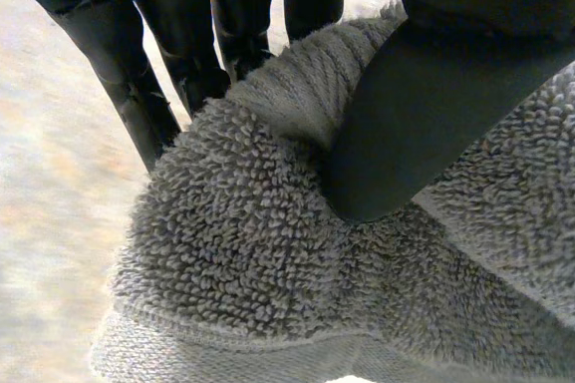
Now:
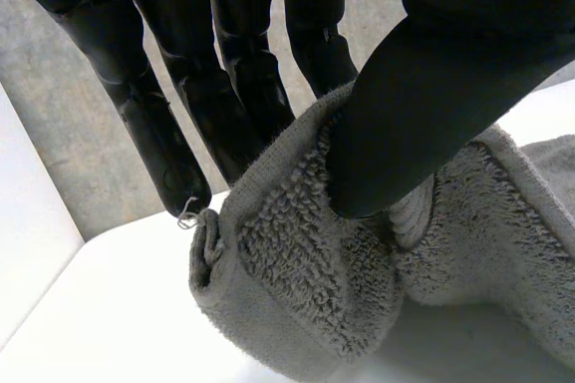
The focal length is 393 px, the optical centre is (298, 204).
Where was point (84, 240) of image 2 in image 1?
out of view
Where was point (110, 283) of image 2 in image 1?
out of view
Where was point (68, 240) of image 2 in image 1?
out of view
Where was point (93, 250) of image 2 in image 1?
out of view
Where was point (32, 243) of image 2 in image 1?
out of view
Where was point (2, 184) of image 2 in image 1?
out of view
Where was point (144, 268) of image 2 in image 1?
out of view
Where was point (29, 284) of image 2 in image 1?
out of view
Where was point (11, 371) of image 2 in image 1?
out of view
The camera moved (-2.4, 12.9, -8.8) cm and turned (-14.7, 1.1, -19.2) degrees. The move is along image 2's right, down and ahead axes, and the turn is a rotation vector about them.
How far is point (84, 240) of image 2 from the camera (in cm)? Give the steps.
Match in image 1: out of view, so can't triangulate
Depth ~ 70.2 cm
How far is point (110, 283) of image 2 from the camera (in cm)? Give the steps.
Match in image 1: out of view, so can't triangulate
Depth ~ 49.3 cm
